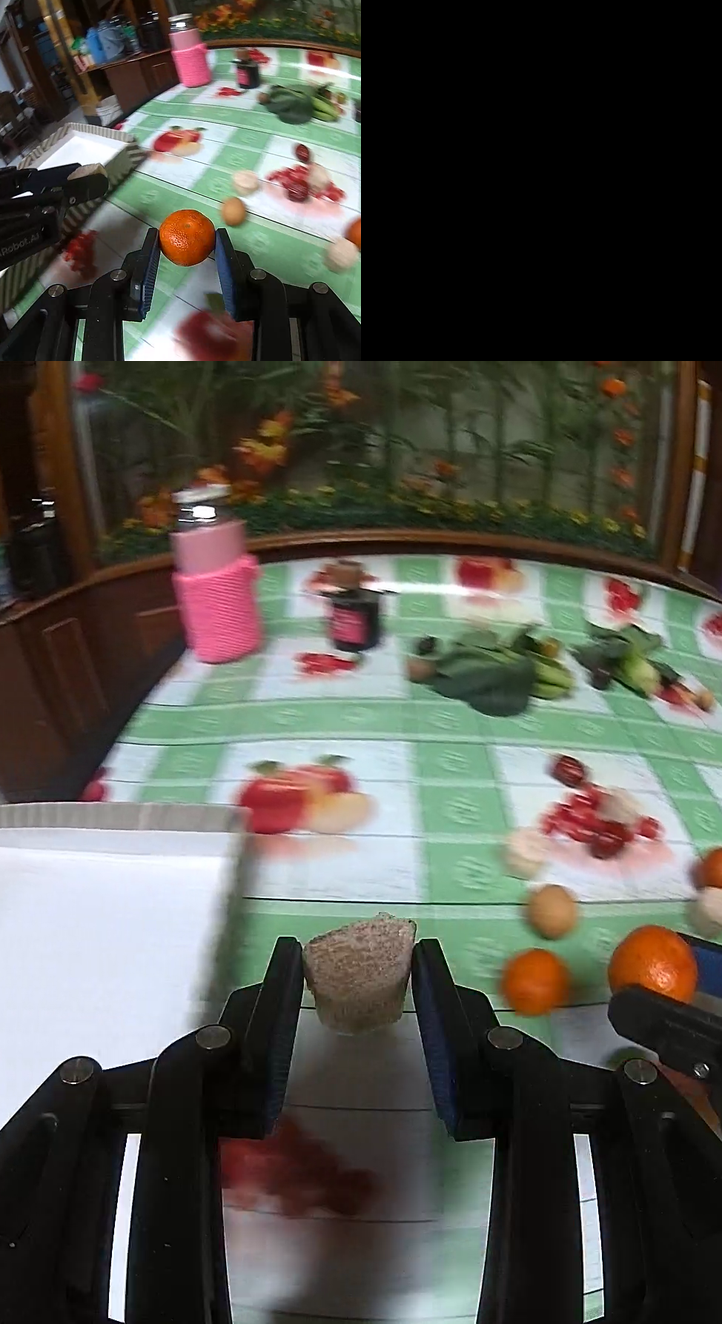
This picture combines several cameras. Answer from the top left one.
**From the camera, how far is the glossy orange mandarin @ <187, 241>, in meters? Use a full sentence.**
In camera coordinates, the glossy orange mandarin @ <187, 241> has a depth of 0.105 meters.

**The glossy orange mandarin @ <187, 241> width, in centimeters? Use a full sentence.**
The real width of the glossy orange mandarin @ <187, 241> is roughly 3.0 centimeters.

